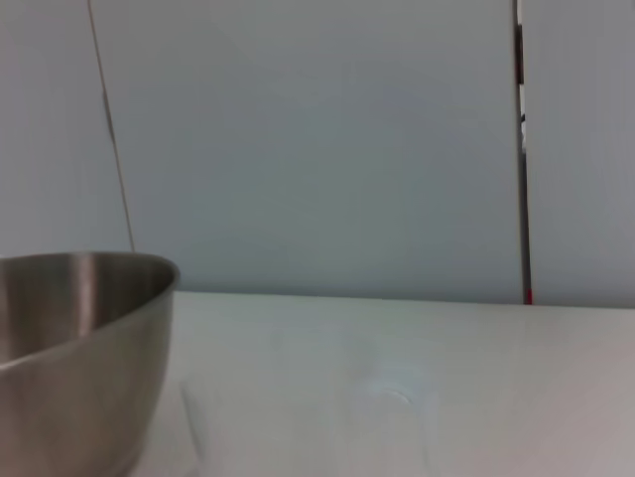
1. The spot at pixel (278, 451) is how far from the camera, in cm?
About 30 cm
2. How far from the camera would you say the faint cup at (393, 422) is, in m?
About 0.32 m
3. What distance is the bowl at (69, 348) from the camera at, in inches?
About 8 in
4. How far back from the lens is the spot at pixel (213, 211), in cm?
About 59 cm
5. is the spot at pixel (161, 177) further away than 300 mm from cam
Yep
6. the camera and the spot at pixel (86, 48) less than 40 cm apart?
Nope
